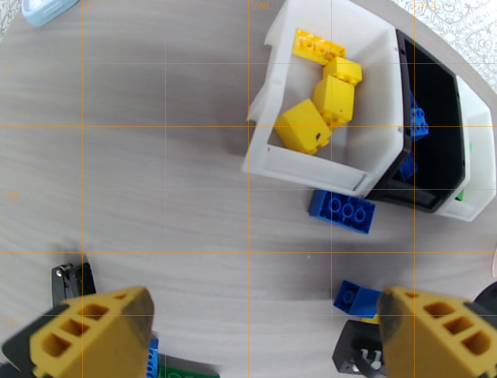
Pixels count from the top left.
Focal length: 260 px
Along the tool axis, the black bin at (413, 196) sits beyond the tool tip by 15.4 cm.
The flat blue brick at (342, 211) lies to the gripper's right.
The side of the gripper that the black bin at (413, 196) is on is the right.
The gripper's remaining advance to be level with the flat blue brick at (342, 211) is 13.9 cm.
